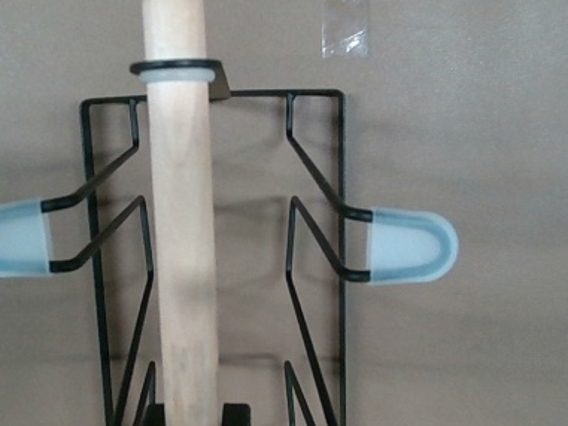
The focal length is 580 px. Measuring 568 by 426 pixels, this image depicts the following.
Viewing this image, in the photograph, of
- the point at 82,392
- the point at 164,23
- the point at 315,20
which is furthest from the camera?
the point at 82,392

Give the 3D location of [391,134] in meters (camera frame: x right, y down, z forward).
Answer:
(0.054, -0.040, 0.301)

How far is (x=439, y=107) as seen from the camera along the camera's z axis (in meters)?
0.300

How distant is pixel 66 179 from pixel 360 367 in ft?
0.618

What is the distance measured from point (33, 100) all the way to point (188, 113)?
0.662 feet

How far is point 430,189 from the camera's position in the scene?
30.7cm

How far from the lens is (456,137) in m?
0.303

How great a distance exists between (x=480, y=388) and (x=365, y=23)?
20.7 centimetres

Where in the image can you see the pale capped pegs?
[3,245]

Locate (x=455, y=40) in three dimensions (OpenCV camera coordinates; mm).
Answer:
(84, -85, 295)

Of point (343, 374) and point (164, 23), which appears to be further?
point (343, 374)

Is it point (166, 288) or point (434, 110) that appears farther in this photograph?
point (434, 110)

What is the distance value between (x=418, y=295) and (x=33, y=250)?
22.4cm

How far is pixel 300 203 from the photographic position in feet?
0.996

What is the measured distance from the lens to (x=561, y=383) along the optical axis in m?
0.331

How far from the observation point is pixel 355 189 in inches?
11.97

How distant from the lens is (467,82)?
0.299 meters

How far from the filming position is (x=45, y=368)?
311mm
